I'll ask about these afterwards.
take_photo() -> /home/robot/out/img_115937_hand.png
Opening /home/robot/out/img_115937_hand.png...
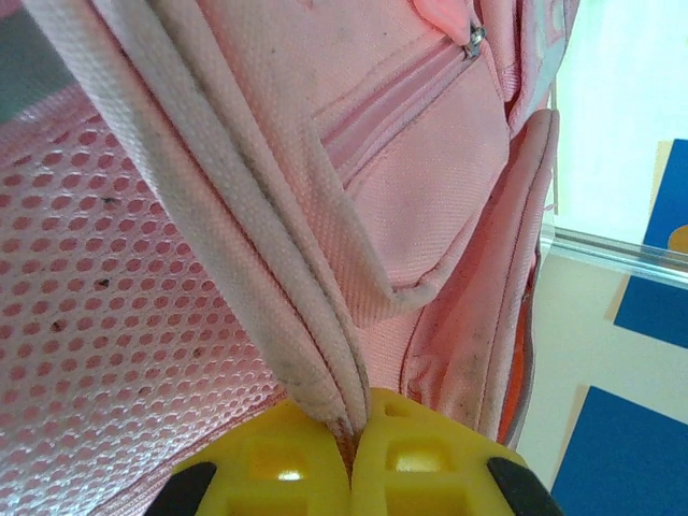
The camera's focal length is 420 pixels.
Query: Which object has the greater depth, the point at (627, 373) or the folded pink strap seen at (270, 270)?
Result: the point at (627, 373)
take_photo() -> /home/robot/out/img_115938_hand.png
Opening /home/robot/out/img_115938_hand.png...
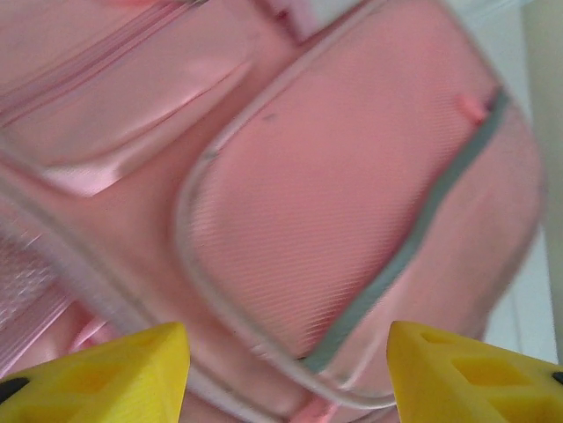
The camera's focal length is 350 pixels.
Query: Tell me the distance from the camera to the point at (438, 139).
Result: ~20.0 cm
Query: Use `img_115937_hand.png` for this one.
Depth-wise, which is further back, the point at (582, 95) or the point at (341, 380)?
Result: the point at (582, 95)
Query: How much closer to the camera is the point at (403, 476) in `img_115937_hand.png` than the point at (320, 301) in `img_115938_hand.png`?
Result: 9.4 cm
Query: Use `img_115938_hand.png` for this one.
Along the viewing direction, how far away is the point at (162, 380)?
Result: ~7.7 cm
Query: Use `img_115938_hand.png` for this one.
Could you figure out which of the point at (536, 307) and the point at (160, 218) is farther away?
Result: the point at (536, 307)
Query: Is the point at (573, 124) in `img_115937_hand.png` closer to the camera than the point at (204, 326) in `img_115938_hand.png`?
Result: no
